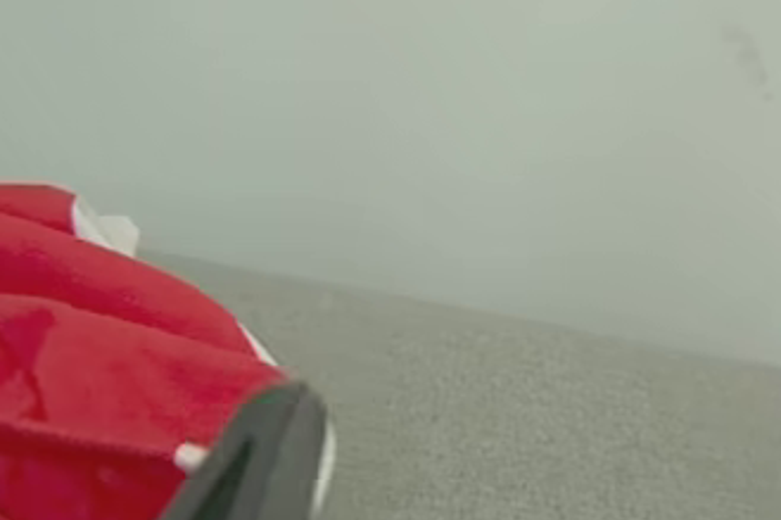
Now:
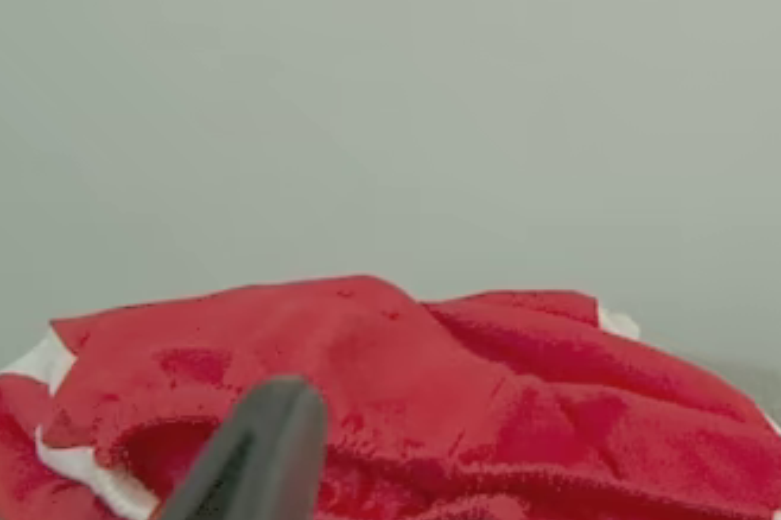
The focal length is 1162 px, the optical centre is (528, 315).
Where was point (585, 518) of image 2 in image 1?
out of view
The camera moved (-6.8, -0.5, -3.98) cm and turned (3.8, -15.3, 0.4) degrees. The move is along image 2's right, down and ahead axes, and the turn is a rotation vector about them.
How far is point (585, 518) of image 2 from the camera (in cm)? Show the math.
Match in image 1: out of view, so can't triangulate
Depth ≈ 31.1 cm
